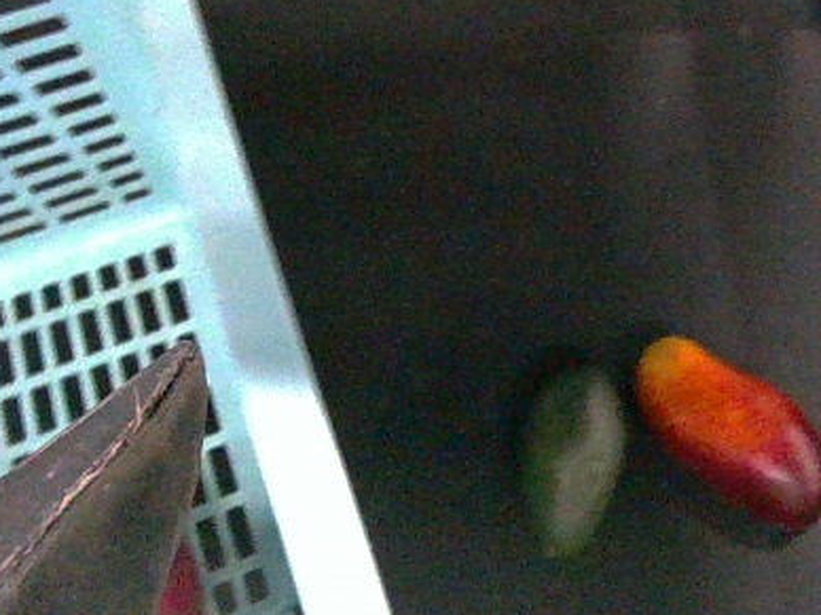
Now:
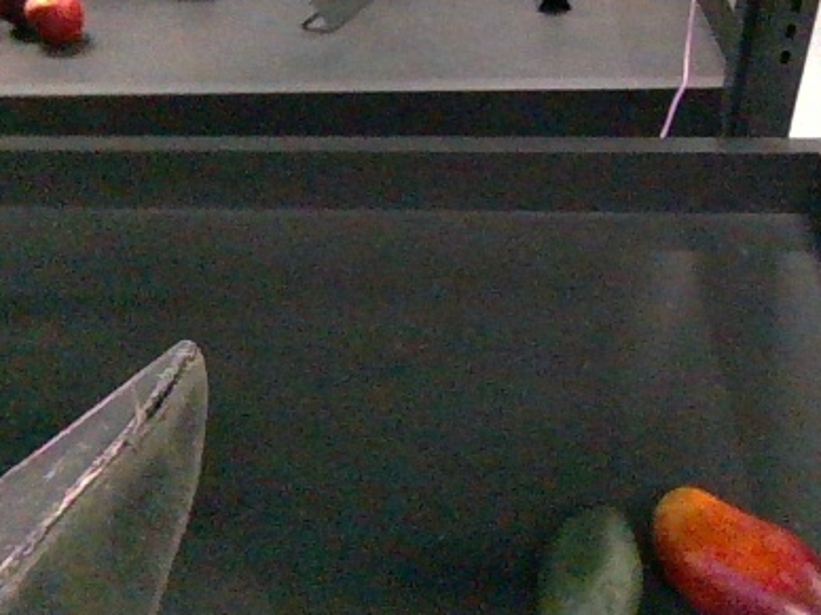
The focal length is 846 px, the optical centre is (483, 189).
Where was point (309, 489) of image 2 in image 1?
hidden
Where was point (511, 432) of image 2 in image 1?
[489, 265]
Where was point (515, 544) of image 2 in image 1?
[497, 395]
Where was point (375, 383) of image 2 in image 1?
[341, 212]
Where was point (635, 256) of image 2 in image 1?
[624, 40]
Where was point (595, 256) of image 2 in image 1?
[579, 42]
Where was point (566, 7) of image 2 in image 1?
out of view
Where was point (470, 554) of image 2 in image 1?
[452, 408]
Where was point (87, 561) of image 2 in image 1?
on the gripper
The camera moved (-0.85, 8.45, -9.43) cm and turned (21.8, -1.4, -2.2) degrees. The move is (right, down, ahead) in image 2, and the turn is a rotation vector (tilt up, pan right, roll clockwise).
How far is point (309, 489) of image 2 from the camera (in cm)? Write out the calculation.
Match in image 1: hidden, so can't triangulate
Depth ≈ 56.3 cm
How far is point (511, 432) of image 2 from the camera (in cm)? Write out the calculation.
Match in image 1: (489, 265)
Lens distortion: small
Corrected for the turn = (489, 265) rotated by (-21.8, 1.4, 2.2) degrees = (502, 620)
Parallax in y = 620 - 432 = 188 px
Pixels from centre = 620 - 189 = 431 px
Depth = (focal length × move down - pixels from centre × move ahead) / parallax = (846 × 8.45 - 431 × (-9.43)) / 188 = (7148.7 - (-4064.33)) / 188 = 11213.03 / 188 = 59.6 cm
